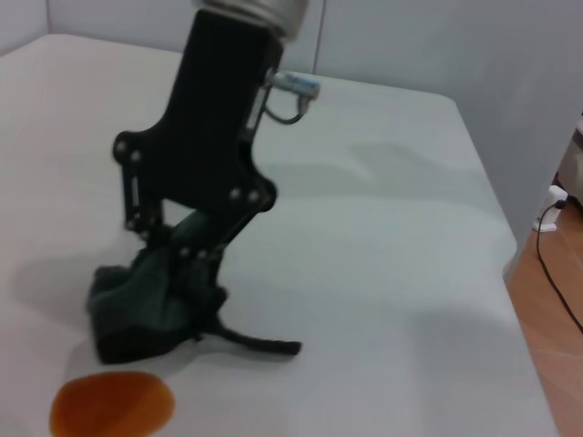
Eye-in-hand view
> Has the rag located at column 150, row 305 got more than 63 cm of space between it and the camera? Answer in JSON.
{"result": false}
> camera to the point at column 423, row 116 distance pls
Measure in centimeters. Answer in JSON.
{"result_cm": 74.5}
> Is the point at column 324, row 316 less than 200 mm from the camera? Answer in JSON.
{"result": false}
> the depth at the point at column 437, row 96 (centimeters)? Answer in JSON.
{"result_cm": 82.7}
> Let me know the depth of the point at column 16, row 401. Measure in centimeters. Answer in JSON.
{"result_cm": 29.1}
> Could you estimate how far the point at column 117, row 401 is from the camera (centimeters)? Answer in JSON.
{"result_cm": 29.8}
